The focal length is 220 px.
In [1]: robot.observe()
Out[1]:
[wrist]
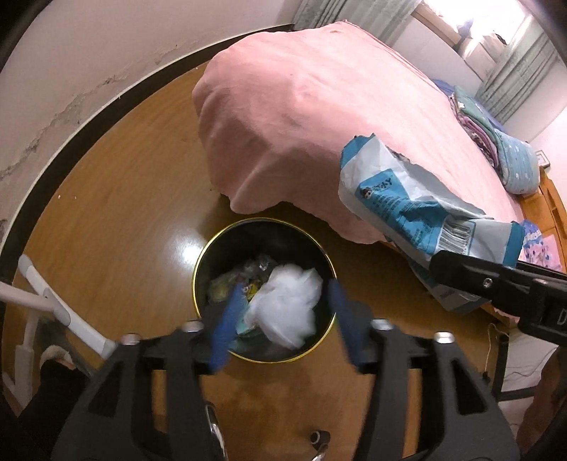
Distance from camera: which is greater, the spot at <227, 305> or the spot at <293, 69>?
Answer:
The spot at <293, 69>
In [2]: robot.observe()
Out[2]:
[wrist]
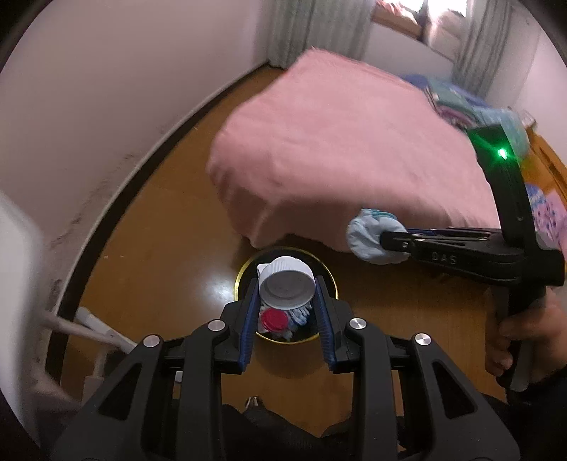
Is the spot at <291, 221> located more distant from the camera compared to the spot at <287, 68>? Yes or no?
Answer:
No
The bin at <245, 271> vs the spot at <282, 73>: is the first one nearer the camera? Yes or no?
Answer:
Yes
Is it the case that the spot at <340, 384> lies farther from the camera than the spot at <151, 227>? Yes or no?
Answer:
No
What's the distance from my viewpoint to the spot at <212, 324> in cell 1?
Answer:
8.1 cm
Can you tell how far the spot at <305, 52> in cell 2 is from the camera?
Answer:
132.0 cm
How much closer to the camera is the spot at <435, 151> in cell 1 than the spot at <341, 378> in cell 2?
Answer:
16.5 cm
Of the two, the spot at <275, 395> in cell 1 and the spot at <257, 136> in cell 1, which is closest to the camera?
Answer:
The spot at <257, 136> in cell 1
